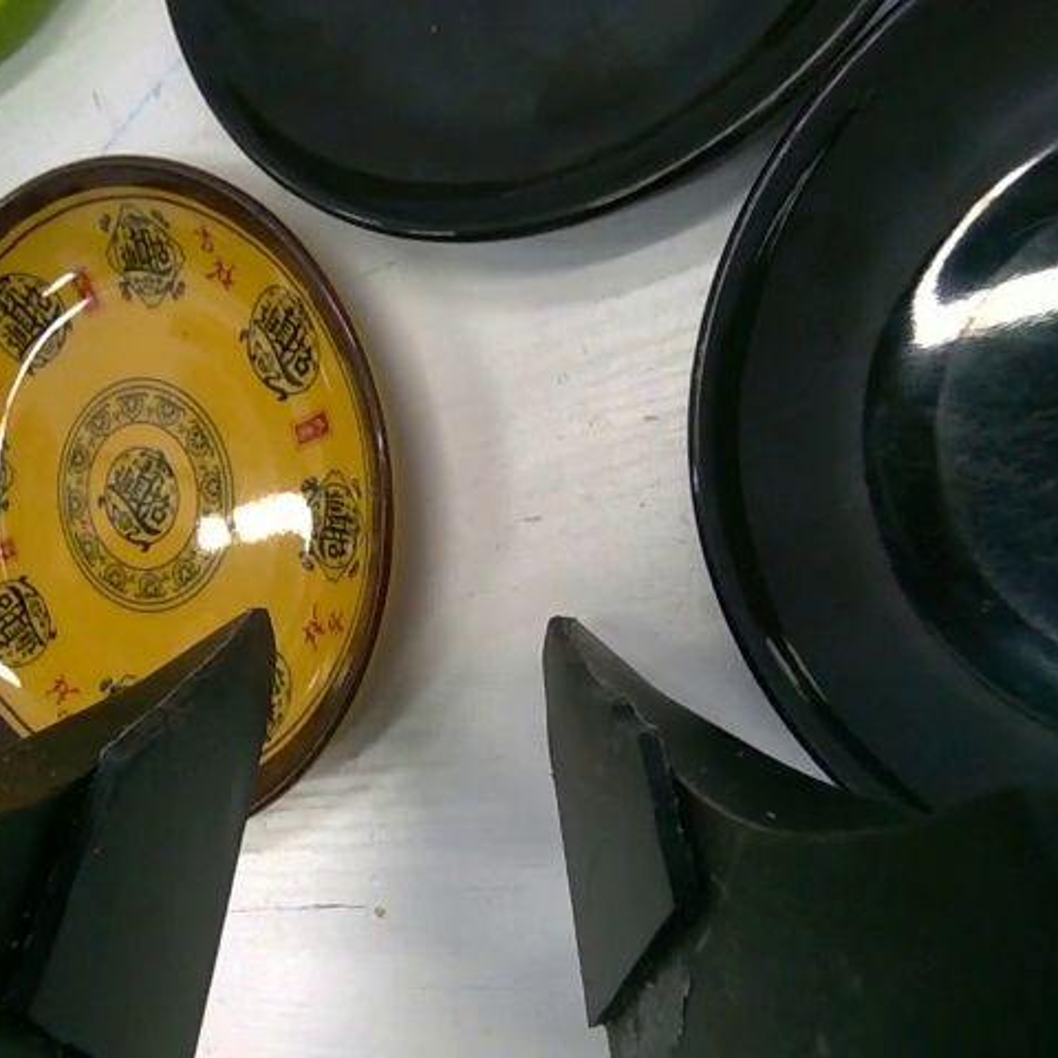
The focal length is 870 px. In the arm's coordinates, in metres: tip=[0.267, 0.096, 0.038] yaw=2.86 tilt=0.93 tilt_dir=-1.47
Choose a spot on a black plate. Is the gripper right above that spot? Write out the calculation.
Black plate: pixel (942, 444)
Going straight down, the gripper lands at: (464, 622)
Offset right in the picture ~ 0.081 m
Offset up in the picture ~ 0.033 m
Picture right, in the arm's axes = (cos(yaw), sin(yaw)) = (cos(2.86), sin(2.86)) = (-0.961, 0.278)
Picture up, in the arm's axes = (-sin(yaw), cos(yaw)) = (-0.278, -0.961)
Move = offset right * picture right + offset up * picture up = 0.081 * (-0.961, 0.278) + 0.033 * (-0.278, -0.961) = (-0.087, -0.009) m
New position = tip + move = (0.267, 0.096) + (-0.087, -0.009) = (0.180, 0.087) m
Distance to move = sqrt((-0.087)**2 + (-0.009)**2) = 0.087 m
Lined up (within 0.02 m)? 0.087 >= 0.02, so no
